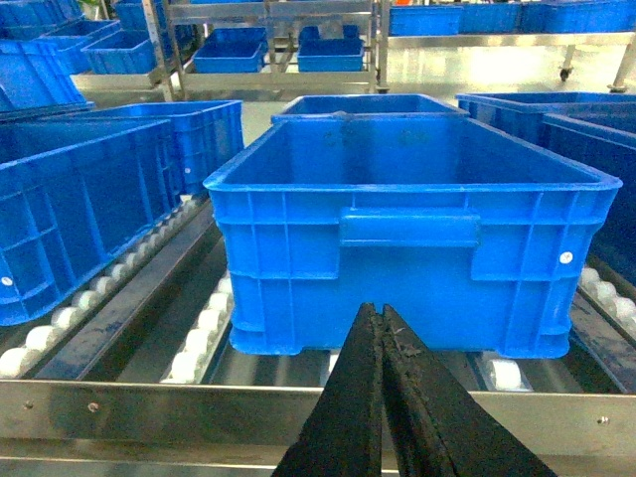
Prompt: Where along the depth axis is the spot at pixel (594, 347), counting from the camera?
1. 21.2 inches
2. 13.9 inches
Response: 2

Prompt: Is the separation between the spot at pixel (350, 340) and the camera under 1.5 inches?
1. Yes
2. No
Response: 2

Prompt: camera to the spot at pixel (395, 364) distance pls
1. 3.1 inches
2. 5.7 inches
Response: 1

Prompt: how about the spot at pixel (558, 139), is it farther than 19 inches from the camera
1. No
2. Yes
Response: 2

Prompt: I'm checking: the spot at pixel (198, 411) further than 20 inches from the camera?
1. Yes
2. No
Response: 2

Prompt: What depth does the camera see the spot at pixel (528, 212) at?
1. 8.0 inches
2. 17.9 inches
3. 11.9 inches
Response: 3

